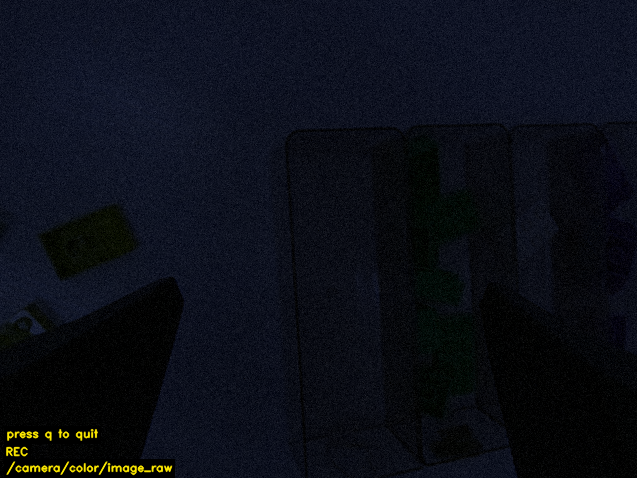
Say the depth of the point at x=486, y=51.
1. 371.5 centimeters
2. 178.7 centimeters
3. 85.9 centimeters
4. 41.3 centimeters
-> 4
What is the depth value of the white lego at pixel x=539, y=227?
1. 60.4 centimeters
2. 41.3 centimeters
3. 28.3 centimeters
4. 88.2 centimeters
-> 2
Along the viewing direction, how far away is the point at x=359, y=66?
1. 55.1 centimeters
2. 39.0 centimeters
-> 2
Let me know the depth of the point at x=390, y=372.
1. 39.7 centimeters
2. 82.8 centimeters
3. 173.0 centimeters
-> 1
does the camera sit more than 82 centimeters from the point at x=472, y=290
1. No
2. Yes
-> 1
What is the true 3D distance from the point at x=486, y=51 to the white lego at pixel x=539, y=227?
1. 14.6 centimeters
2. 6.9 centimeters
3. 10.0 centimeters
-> 1
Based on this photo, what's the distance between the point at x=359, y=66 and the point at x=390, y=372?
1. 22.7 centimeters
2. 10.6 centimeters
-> 1
